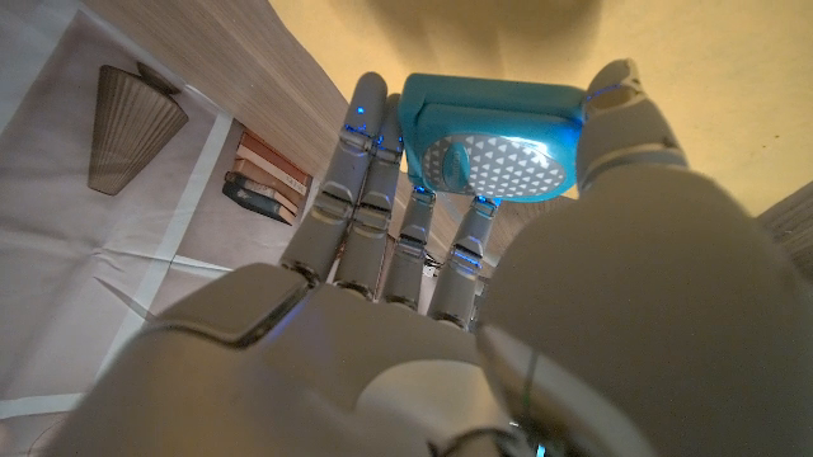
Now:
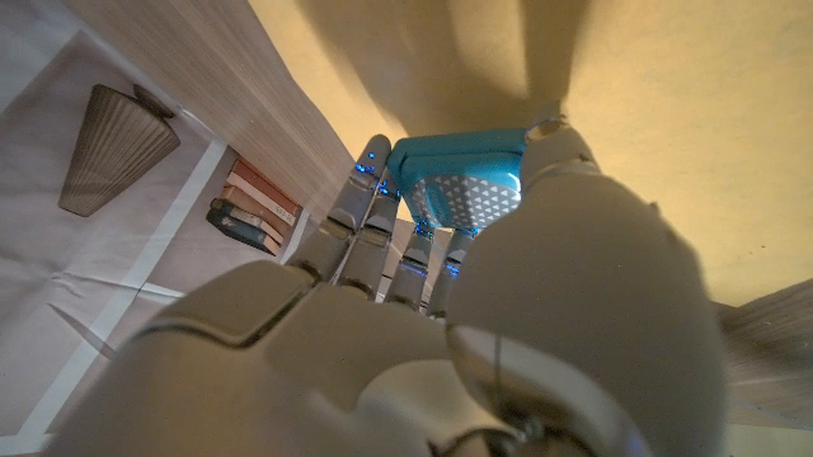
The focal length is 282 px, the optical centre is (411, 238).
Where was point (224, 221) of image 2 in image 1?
[239, 193]
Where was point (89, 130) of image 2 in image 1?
[103, 111]
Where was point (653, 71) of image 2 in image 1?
out of view
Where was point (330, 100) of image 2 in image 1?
[323, 46]
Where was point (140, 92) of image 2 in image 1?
[144, 69]
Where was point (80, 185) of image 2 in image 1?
[104, 166]
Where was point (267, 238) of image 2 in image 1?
[281, 208]
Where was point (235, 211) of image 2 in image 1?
[249, 183]
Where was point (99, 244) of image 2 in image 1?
[129, 220]
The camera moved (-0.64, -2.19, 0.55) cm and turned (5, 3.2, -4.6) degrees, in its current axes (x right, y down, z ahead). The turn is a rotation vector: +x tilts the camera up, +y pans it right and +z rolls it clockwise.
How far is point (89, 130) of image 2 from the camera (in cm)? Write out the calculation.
In image 1: (103, 111)
Lens distortion: small, but non-square pixels can throw off triangulation
Depth ≈ 26.6 cm
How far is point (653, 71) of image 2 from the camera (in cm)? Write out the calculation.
In image 1: out of view, so can't triangulate
Depth ≈ 10.4 cm
